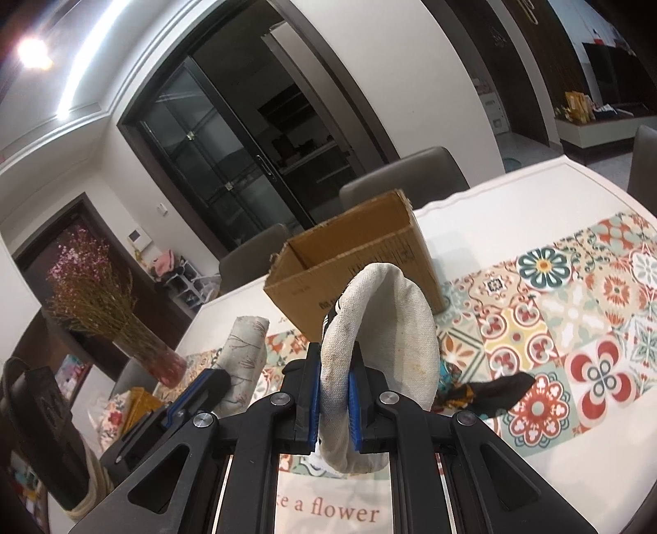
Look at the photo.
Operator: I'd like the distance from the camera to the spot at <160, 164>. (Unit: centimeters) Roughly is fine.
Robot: 152 centimeters
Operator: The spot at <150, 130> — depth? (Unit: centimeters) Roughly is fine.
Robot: 134 centimeters
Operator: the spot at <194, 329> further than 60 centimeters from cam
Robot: yes
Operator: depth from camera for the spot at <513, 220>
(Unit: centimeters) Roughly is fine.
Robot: 39 centimeters
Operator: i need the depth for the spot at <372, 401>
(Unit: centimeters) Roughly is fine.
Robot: 8 centimeters
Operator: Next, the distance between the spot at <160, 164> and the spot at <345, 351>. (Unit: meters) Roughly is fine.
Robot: 2.20 meters
